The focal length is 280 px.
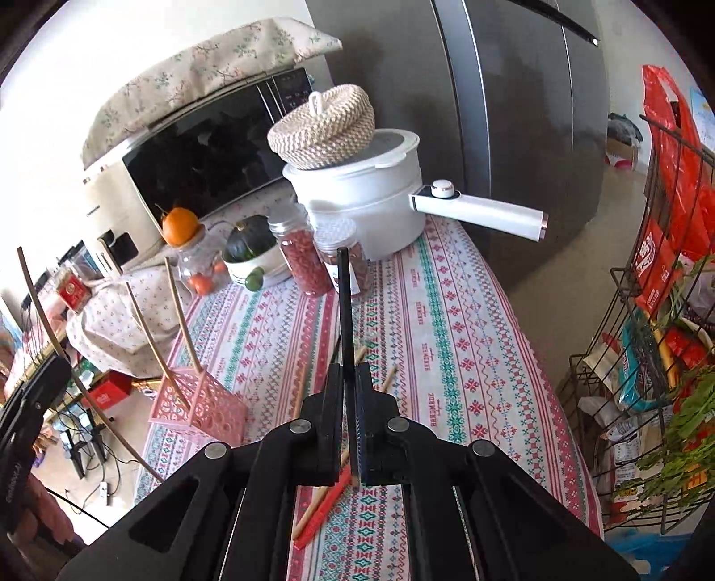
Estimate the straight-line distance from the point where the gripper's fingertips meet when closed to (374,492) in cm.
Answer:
18.5

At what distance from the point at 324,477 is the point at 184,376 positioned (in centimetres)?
30.0

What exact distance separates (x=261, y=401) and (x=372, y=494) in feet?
0.624

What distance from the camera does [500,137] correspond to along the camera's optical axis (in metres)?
0.374

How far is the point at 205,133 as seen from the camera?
440 millimetres

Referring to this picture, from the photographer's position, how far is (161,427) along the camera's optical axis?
0.334m

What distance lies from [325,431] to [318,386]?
0.901 ft

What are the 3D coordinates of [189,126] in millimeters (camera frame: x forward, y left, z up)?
(410, 333, 365)

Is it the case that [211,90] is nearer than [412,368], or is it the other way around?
[412,368]

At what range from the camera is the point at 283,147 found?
12.97 inches

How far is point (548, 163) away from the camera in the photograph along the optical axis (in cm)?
46.5

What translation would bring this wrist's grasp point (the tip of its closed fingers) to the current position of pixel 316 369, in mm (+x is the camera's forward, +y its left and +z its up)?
(226, 45, -53)

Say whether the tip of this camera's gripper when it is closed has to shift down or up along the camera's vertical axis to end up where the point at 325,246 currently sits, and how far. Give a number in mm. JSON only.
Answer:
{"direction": "up", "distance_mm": 107}

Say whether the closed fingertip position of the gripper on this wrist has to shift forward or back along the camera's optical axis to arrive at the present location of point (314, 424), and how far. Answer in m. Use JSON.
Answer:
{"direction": "back", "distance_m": 0.054}

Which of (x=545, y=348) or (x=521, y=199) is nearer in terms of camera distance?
(x=521, y=199)

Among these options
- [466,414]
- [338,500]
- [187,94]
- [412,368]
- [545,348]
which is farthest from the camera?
[545,348]

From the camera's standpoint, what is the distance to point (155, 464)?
0.942ft

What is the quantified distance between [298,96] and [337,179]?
1.038 ft

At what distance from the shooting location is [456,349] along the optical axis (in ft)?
1.046

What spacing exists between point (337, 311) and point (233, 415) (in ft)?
0.701

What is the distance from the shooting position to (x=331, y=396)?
0.292 ft

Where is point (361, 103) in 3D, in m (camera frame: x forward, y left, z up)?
(0.310, -0.016, 0.278)

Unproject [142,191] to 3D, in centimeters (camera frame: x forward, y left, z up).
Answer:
(43.7, 45.4, 24.3)

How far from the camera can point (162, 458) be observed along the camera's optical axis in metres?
0.295

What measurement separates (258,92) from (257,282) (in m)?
0.412

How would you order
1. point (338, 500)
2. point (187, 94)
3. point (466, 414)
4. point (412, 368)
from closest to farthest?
point (338, 500), point (466, 414), point (412, 368), point (187, 94)

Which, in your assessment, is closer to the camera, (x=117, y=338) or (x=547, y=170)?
(x=547, y=170)
